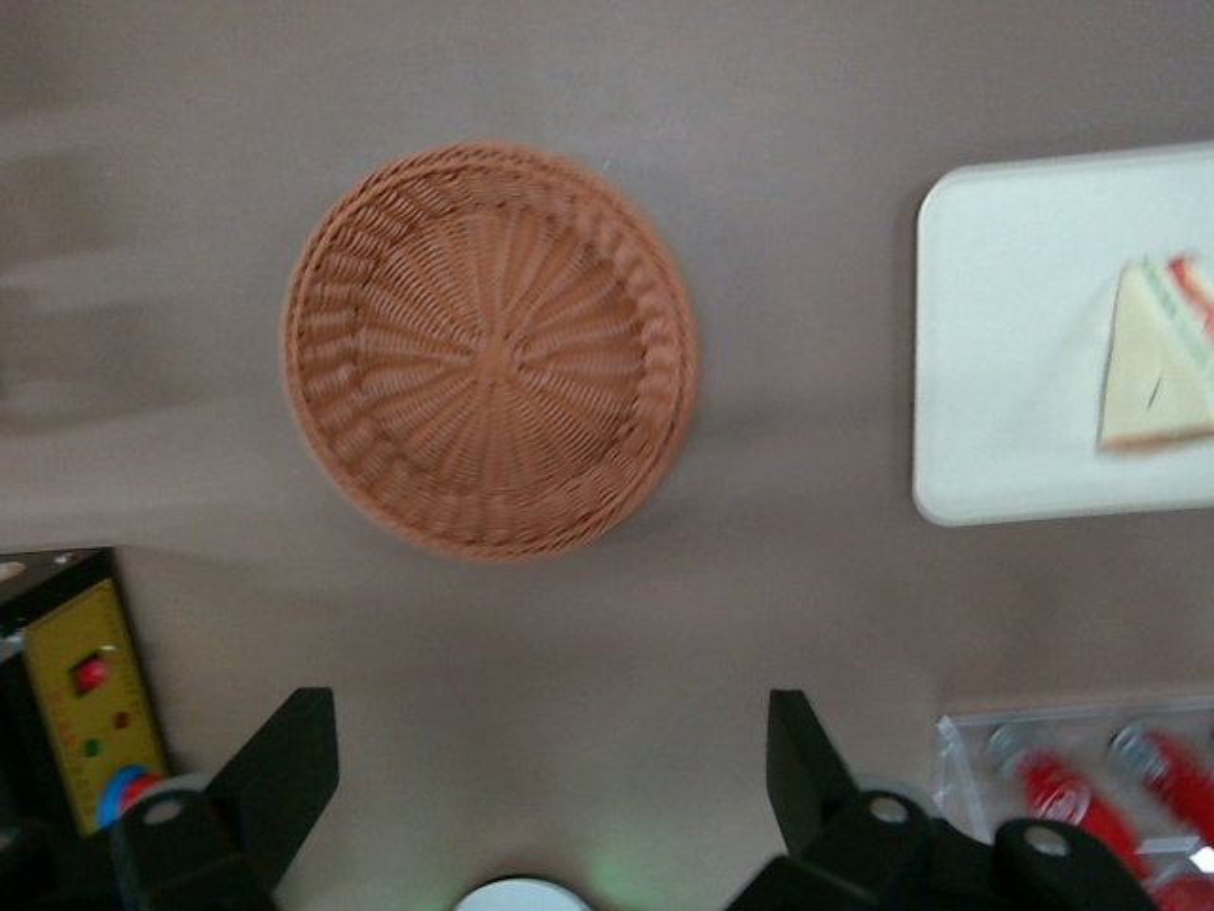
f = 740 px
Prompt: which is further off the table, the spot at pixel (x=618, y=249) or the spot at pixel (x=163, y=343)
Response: the spot at pixel (x=618, y=249)

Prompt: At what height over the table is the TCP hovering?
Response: 427 mm

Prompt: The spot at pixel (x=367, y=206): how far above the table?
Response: 52 mm

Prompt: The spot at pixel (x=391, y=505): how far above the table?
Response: 45 mm

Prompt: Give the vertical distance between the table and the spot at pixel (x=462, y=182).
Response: 41 mm

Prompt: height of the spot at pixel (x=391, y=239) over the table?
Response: 19 mm

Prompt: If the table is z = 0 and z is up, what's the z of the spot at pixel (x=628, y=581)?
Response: 0 mm

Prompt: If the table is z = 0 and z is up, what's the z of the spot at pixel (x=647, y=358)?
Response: 24 mm

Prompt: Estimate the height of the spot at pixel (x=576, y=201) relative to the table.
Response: 45 mm

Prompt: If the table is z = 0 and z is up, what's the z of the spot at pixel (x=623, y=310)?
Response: 18 mm

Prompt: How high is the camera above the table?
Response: 571 mm

